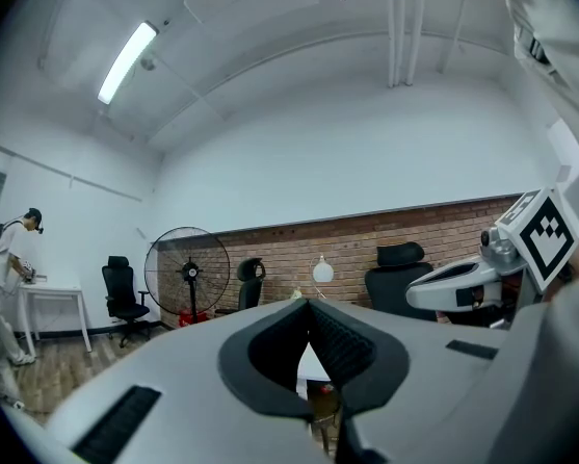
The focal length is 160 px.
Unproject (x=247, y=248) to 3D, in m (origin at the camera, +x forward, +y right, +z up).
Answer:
(1.594, -0.426, -0.166)

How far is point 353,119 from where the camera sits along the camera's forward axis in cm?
117.4

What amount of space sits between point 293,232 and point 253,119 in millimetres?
1474

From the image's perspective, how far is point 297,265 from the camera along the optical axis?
4.499 feet

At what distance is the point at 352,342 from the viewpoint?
0.064 meters

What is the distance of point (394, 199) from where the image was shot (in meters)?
0.999

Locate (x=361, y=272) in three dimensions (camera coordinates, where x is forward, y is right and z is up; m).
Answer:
(1.162, 0.571, -0.330)

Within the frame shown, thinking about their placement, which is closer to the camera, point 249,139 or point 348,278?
point 348,278

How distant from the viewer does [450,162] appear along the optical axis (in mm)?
822

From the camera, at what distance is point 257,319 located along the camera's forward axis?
0.082m

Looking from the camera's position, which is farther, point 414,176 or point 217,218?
point 217,218

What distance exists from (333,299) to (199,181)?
203.6 centimetres

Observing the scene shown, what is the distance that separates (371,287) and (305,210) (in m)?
0.763

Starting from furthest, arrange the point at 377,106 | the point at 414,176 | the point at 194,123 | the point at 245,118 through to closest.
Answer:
1. the point at 194,123
2. the point at 245,118
3. the point at 377,106
4. the point at 414,176

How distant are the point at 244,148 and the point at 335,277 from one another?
162.8cm

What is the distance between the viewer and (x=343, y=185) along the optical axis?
45.60 inches

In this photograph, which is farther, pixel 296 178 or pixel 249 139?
pixel 249 139

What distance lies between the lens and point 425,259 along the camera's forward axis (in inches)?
38.09

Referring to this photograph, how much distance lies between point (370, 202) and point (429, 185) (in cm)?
51.1

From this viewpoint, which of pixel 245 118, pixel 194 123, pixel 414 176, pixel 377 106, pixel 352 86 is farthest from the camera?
pixel 194 123

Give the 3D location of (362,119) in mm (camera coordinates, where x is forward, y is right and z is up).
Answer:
(1144, 650, 1048)

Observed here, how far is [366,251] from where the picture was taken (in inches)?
45.88

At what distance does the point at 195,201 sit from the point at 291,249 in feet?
4.464
